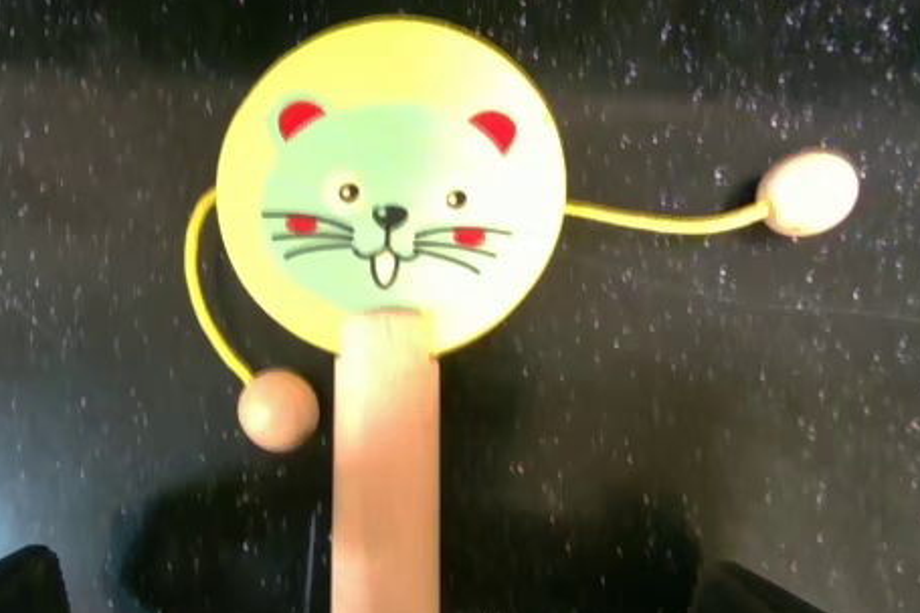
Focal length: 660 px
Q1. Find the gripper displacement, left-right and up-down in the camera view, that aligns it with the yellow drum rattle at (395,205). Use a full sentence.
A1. The alignment correction needed for the yellow drum rattle at (395,205) in the tool frame is 0.2 cm to the right and 4.9 cm up.

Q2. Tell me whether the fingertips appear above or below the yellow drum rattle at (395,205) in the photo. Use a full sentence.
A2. The fingertips appear below the yellow drum rattle at (395,205) in the photo.

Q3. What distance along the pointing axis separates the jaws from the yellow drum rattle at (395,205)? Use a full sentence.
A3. Counting only the direction the gripper points, the yellow drum rattle at (395,205) is ahead of the jaw tips by 2.1 cm.

